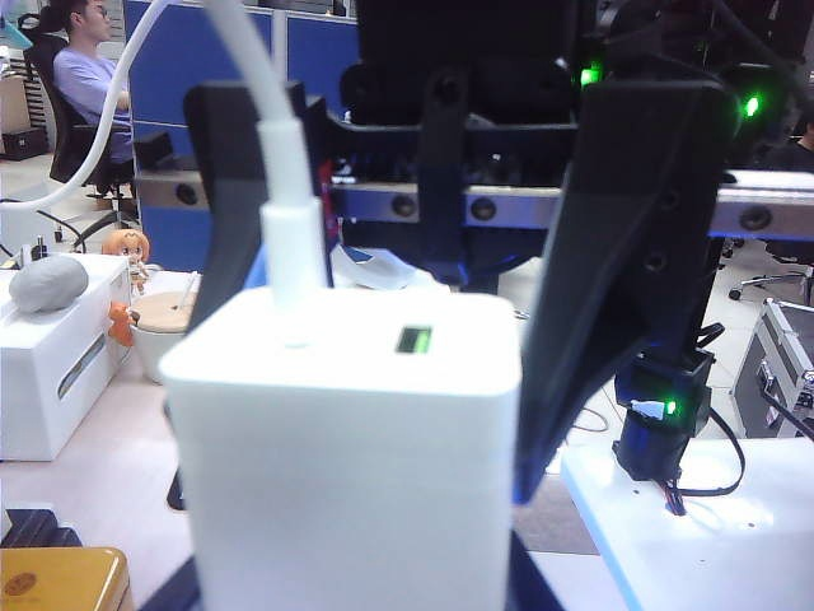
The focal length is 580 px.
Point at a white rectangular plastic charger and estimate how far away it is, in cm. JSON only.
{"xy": [346, 458], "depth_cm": 7.0}
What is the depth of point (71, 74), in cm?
246.0
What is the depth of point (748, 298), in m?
3.13
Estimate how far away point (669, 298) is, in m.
0.13
